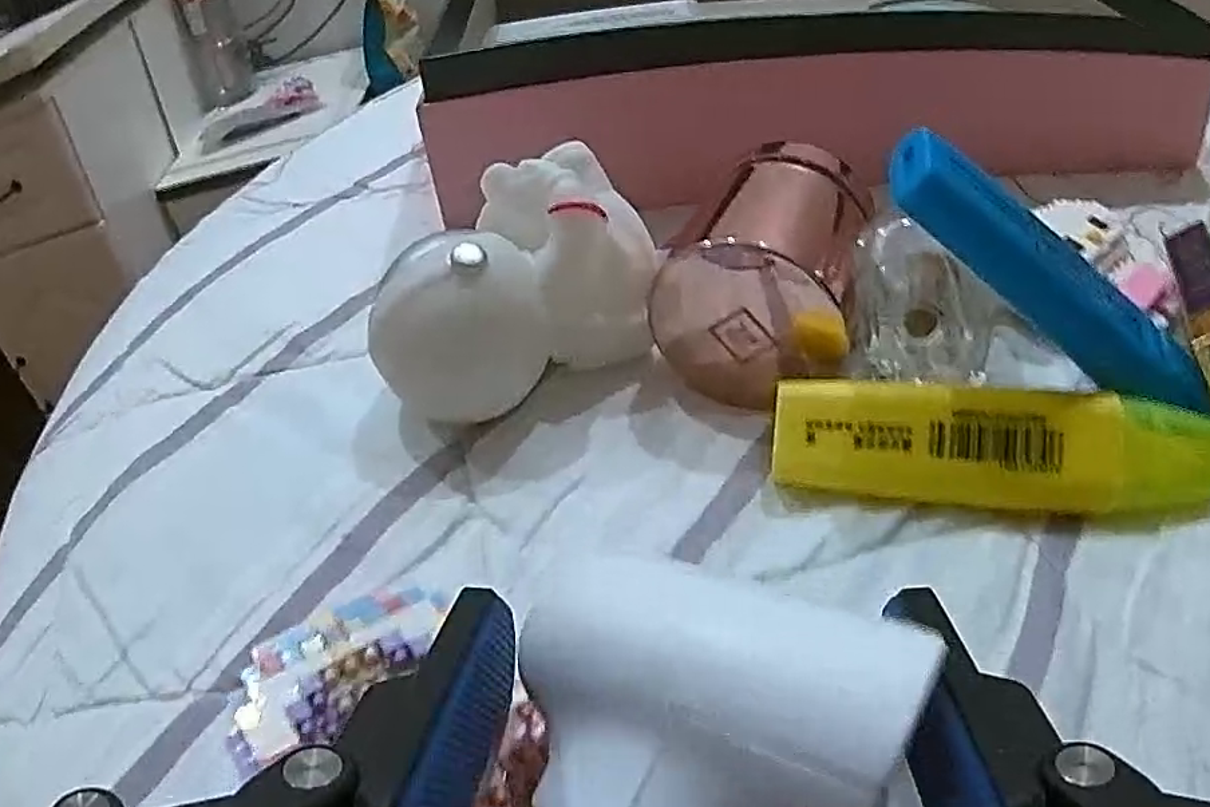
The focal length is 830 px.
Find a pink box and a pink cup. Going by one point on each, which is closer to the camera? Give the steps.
Pink box: pixel (817, 117), depth ≈ 24.1 cm
Pink cup: pixel (750, 291), depth ≈ 17.3 cm
Depths: 17.3 < 24.1
Closer to the camera: pink cup
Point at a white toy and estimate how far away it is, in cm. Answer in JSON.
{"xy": [576, 264], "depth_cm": 17.9}
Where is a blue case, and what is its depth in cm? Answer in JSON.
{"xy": [1044, 277], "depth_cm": 15.2}
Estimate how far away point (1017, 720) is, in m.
0.083
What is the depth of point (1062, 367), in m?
0.181
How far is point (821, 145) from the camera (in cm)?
24.8
